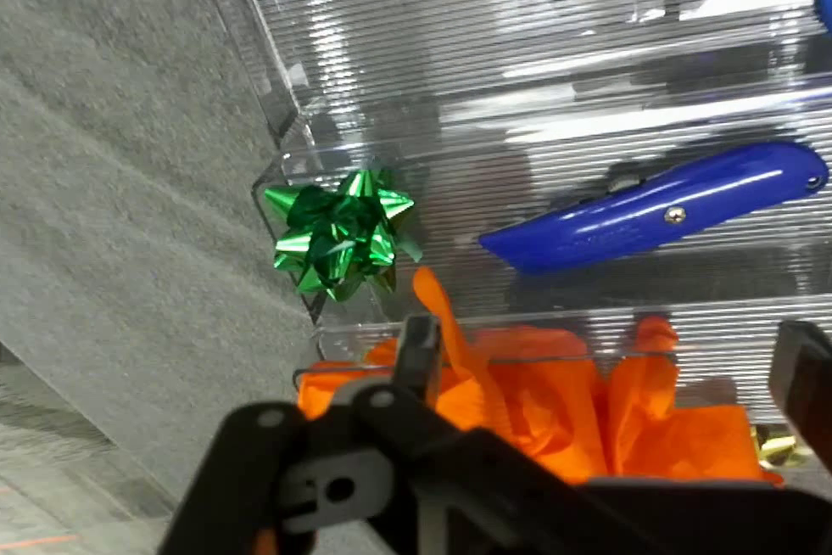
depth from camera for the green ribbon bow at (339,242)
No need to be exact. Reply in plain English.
Seen from the camera, the green ribbon bow at (339,242) lies at a depth of 11 inches.
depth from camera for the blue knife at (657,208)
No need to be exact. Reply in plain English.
Seen from the camera, the blue knife at (657,208) lies at a depth of 10 inches.
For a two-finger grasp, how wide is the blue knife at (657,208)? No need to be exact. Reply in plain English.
The span of the blue knife at (657,208) from edge to edge is 1 inch.
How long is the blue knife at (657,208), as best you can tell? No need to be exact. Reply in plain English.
In the real world, the longest dimension of the blue knife at (657,208) is about 5 inches.
